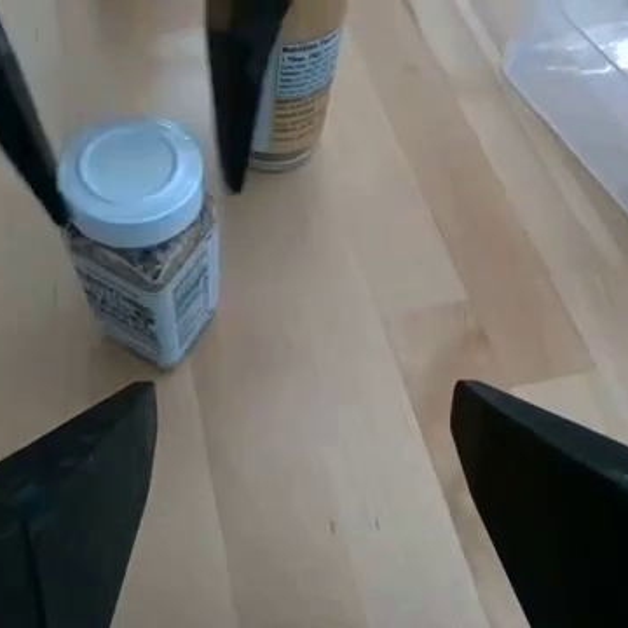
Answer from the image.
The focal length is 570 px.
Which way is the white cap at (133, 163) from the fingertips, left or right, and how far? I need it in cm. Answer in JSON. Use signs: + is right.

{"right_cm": -4.9}

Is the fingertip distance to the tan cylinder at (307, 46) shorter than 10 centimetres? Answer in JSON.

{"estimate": false}

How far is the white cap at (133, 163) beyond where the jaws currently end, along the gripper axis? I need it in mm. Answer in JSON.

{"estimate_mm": 89}

